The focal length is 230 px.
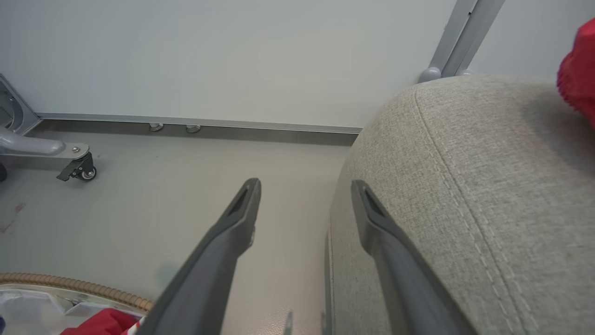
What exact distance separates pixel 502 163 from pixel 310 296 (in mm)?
349

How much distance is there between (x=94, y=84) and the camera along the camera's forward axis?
0.496 meters

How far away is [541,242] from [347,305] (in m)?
0.146

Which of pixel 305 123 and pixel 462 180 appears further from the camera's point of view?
pixel 305 123

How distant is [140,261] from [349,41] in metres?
0.555

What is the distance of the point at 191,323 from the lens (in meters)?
0.054

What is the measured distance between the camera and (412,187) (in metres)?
0.150

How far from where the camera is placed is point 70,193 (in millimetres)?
495

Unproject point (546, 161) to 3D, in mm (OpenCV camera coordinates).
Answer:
(135, -3, 117)

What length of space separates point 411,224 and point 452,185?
33 mm

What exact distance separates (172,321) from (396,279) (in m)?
0.059

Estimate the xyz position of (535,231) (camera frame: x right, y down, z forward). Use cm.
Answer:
(10.8, 2.9, 9.9)

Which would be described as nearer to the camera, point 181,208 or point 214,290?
point 214,290

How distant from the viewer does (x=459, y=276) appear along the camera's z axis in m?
0.106

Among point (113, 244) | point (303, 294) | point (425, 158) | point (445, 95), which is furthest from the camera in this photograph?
point (113, 244)

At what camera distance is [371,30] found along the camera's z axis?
1.317 feet

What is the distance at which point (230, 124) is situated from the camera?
1.866 ft

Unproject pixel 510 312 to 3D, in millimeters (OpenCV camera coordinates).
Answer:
(87, 59, 88)

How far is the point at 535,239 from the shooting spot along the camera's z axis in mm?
97

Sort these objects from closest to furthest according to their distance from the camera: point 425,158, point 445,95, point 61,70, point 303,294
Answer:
point 425,158 → point 445,95 → point 303,294 → point 61,70

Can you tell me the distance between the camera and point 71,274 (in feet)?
1.263

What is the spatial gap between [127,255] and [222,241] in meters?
0.464
